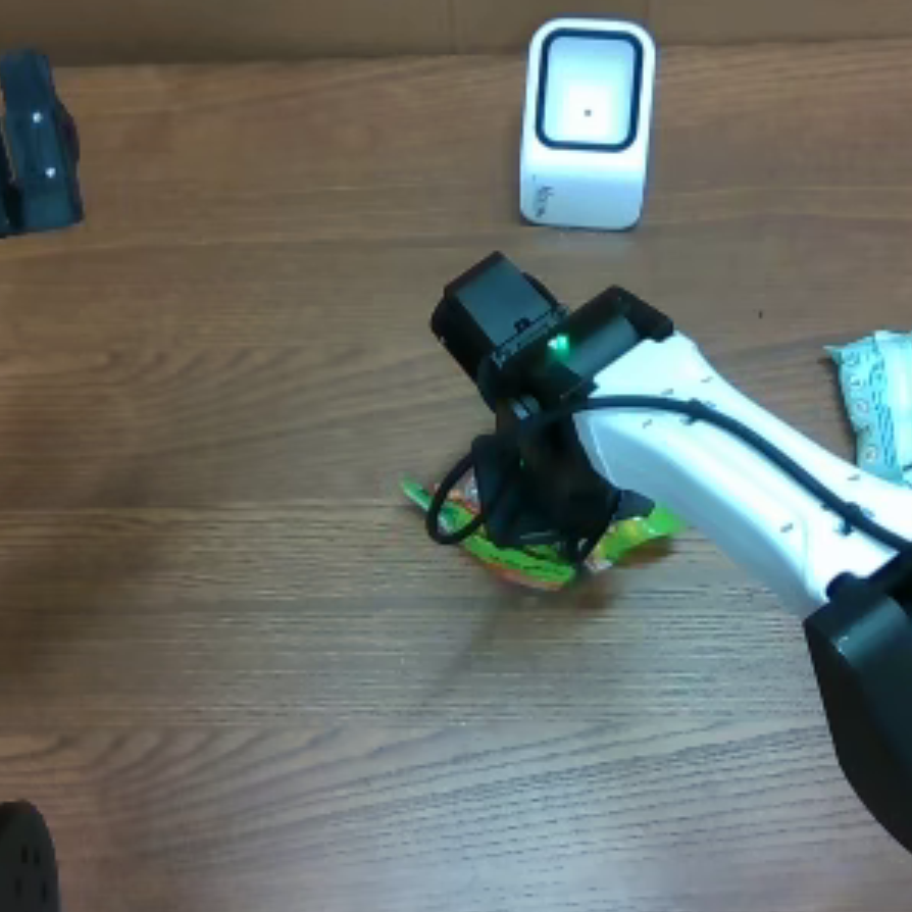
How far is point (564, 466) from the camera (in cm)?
73.5
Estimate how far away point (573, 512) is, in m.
0.812
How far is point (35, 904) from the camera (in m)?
0.497
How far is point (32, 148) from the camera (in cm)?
54.8
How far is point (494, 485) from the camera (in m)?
0.831
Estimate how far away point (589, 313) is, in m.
0.671
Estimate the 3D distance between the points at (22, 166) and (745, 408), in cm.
31.1
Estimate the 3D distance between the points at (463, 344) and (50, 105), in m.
0.271
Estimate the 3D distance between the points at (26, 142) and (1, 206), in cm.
3.1
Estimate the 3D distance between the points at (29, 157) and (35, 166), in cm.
0.4
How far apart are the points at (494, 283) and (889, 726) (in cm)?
33.6
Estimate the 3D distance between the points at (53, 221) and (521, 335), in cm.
25.6
